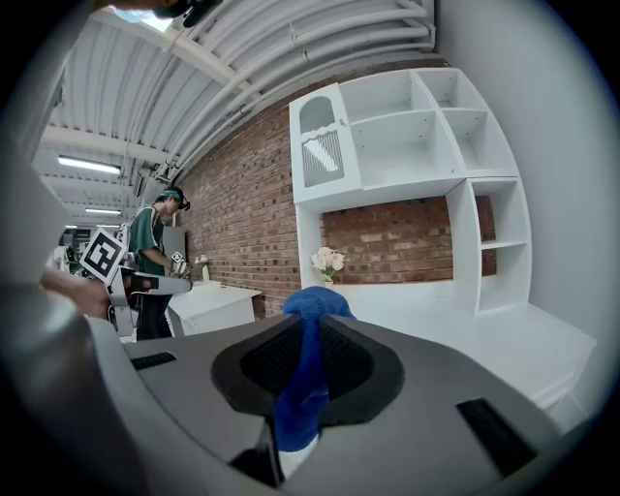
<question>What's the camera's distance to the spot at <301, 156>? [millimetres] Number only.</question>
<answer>629</answer>
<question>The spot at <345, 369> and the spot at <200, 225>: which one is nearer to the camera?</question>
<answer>spot at <345, 369></answer>
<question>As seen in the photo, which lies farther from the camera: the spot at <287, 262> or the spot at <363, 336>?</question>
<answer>spot at <287, 262></answer>
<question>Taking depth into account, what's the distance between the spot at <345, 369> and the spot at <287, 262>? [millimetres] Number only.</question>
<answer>997</answer>
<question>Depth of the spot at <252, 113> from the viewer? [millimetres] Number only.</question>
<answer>1250</answer>
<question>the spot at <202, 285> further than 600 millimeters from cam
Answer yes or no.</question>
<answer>yes</answer>
